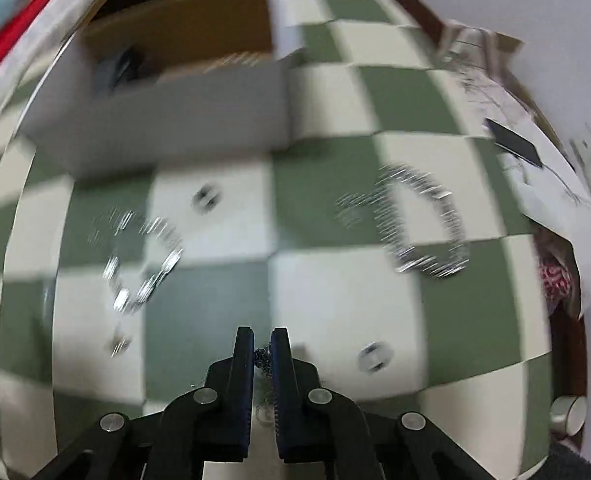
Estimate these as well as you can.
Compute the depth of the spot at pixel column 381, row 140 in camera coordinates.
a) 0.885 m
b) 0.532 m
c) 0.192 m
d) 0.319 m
c) 0.192 m
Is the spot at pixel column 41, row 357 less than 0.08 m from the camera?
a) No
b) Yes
a) No
